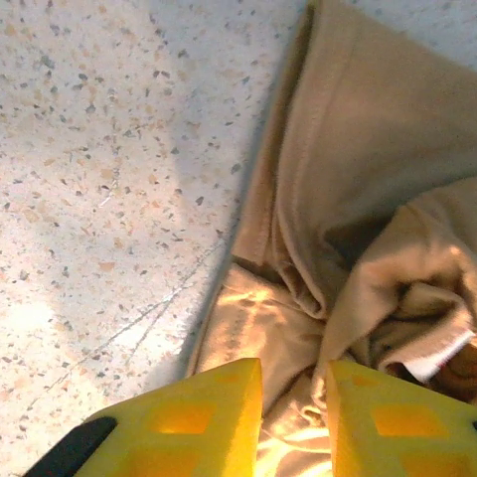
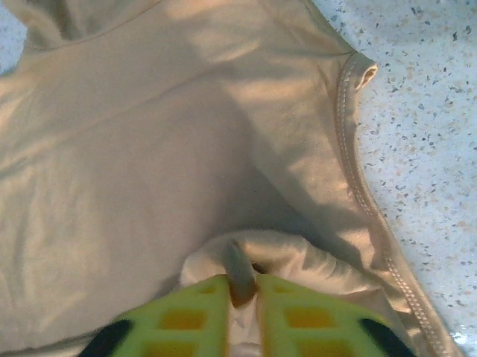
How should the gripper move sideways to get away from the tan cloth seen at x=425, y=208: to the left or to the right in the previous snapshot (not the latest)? left
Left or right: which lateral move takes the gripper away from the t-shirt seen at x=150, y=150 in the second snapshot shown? right
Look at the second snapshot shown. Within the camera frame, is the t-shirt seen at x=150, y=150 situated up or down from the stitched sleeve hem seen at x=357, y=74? down
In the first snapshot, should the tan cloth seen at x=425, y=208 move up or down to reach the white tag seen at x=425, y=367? down
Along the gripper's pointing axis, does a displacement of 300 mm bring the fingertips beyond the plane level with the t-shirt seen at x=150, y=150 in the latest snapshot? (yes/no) yes
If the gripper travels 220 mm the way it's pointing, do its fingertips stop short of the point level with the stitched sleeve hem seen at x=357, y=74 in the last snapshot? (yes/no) no
